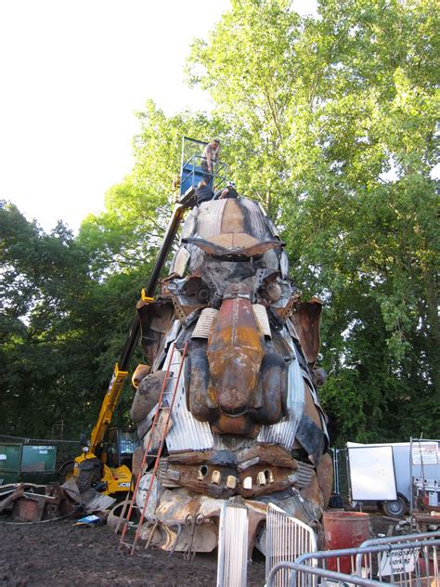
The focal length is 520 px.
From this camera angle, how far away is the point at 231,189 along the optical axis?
36.2 ft

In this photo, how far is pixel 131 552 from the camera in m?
7.68

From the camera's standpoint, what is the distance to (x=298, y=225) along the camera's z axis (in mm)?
20891

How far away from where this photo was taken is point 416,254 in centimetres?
2286

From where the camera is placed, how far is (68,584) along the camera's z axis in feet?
20.1

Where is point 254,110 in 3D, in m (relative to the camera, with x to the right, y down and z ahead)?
(1.81, -9.50, 27.14)

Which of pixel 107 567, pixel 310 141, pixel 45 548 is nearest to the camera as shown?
pixel 107 567

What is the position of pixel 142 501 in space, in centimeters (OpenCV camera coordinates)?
(-127, 341, 856)

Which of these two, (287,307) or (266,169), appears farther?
(266,169)

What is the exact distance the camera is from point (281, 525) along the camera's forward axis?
17.9ft

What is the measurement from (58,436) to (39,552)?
21.9m

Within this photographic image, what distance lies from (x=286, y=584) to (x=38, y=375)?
73.1 ft

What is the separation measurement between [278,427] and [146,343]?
399cm

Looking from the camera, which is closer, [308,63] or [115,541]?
[115,541]

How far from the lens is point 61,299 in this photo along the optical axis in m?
27.4

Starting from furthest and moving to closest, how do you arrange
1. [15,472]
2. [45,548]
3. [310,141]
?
[310,141], [15,472], [45,548]

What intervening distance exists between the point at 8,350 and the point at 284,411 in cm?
2053

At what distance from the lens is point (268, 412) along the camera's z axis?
7695mm

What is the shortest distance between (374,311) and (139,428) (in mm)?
18390

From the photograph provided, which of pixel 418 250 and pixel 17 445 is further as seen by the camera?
pixel 418 250

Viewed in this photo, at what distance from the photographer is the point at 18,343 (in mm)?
25922

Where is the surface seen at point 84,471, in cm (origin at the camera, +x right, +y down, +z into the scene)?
(-390, 513, 1502)

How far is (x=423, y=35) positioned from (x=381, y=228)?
9064 millimetres
